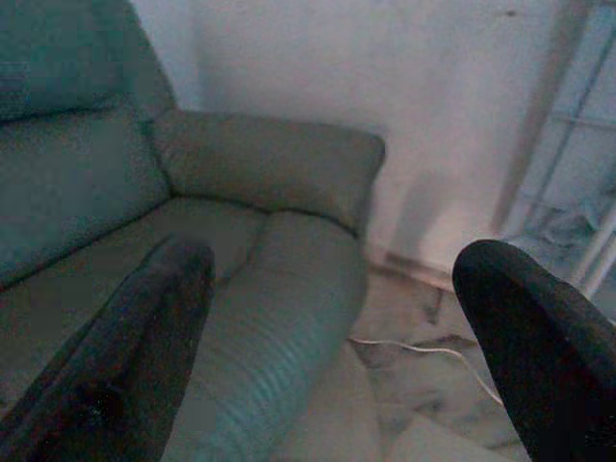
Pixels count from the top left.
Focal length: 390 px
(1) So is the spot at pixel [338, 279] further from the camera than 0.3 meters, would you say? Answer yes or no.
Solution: yes
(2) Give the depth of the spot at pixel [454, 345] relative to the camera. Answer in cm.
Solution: Looking through the camera, the spot at pixel [454, 345] is about 113.0 centimeters away.
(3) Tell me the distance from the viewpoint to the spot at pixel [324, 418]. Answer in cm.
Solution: The spot at pixel [324, 418] appears at a camera distance of 92.0 centimeters.
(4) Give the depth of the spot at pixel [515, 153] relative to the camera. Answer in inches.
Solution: From the lens, the spot at pixel [515, 153] is about 40.4 inches away.
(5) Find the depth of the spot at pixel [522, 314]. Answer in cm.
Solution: The distance from the camera to the spot at pixel [522, 314] is 7.4 centimeters.
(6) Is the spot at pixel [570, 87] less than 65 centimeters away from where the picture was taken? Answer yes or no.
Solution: no
